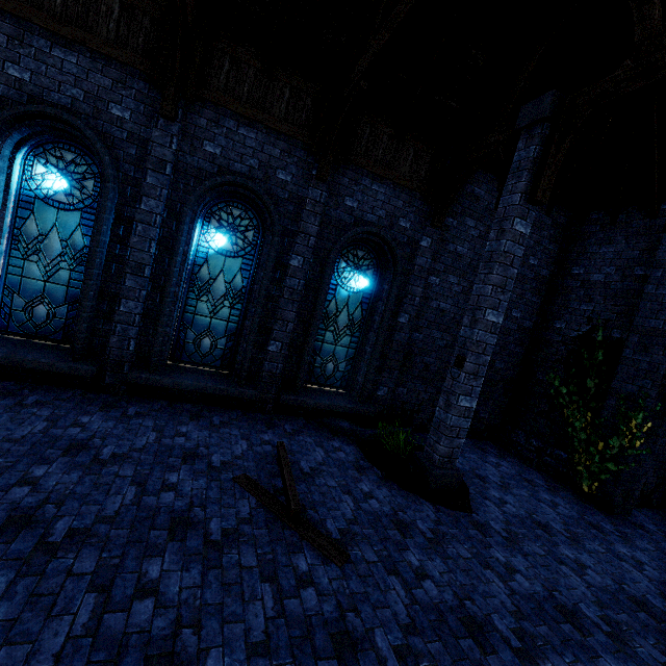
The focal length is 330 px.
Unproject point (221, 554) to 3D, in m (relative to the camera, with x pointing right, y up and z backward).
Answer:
(-1.20, -2.37, -3.56)

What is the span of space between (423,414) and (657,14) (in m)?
8.25

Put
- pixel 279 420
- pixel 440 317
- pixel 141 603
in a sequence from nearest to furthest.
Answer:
1. pixel 141 603
2. pixel 279 420
3. pixel 440 317

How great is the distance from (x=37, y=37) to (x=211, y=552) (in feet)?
26.5

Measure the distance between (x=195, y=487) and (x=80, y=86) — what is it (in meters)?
6.79

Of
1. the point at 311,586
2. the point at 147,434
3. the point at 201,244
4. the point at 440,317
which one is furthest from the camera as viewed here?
the point at 440,317

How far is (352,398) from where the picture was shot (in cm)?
844

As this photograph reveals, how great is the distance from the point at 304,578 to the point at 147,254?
591 cm

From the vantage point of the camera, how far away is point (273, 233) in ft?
22.6

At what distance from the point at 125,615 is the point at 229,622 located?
2.76 feet

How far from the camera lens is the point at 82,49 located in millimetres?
5547

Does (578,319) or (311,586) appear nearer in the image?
(311,586)

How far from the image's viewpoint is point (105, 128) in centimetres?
583

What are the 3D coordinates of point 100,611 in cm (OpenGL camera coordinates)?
(-189, -226, -271)

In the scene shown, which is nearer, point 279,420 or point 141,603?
point 141,603

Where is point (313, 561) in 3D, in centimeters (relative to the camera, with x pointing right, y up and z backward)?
(-22, -261, -380)

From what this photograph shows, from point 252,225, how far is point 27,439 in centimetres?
526

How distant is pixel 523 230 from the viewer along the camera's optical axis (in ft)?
18.7

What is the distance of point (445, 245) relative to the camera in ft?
27.8

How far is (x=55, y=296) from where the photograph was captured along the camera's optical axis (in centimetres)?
635

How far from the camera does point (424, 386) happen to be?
29.7 feet

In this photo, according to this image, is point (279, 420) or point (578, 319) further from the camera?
point (578, 319)

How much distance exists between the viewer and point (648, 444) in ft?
23.6
